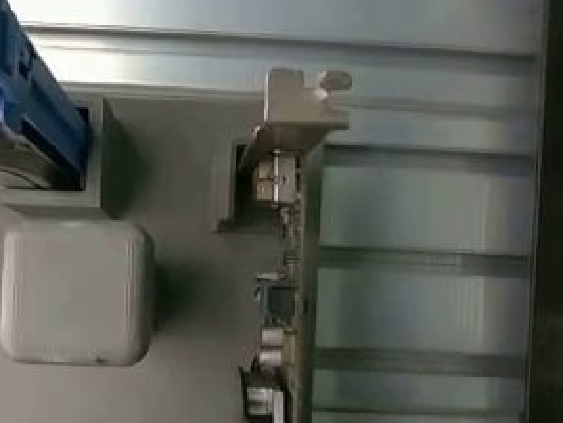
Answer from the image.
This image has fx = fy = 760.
Checking: how far is the spot at pixel 399,358 from my camera right now (cm)? Leave out the unit.
29.6

What distance separates the spot at pixel 131,234 from the camera (cm)? Leave out the unit.
14.8

How much farther away does the spot at pixel 263,358 sit than the spot at pixel 110,253 (cm)? Leave out the unit.
7.7

camera to the spot at pixel 328,274 distance pls
Use cm. Leave out the unit.
29.7

The spot at pixel 504,192 is how far from the camera (cm)? Leave out the unit.
30.6

need distance the spot at pixel 399,358 to the spot at pixel 504,192
Use cm. Leave out the unit.
7.7

Give the depth of the spot at pixel 202,228 relative to the camera. Use cm. Leave out the unit.
29.0

